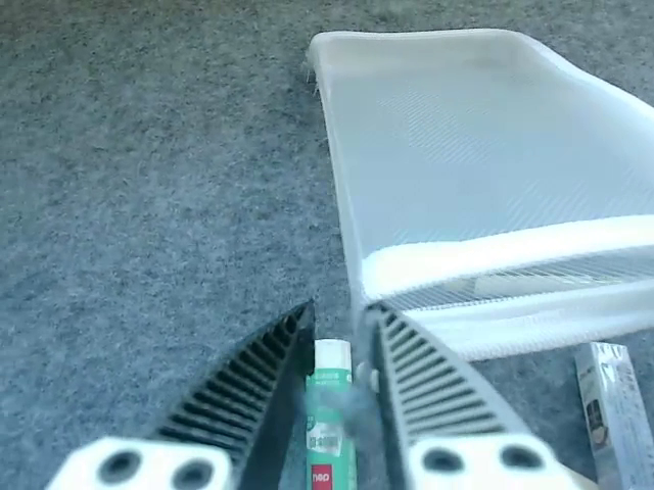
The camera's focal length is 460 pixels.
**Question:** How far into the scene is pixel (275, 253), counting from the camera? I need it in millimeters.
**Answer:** 235

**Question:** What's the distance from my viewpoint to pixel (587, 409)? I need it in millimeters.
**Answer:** 196

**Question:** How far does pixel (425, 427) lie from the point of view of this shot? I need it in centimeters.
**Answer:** 8.6

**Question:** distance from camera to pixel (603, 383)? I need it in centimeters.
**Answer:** 19.3

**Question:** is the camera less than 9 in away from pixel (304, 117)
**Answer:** no

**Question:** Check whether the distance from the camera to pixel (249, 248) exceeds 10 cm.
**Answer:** yes

